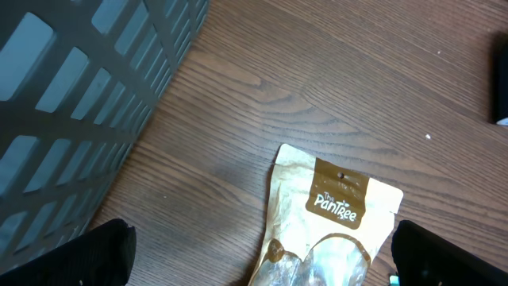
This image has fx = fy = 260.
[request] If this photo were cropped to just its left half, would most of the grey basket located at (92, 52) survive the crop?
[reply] Yes.
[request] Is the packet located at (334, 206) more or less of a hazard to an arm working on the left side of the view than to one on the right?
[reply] Less.
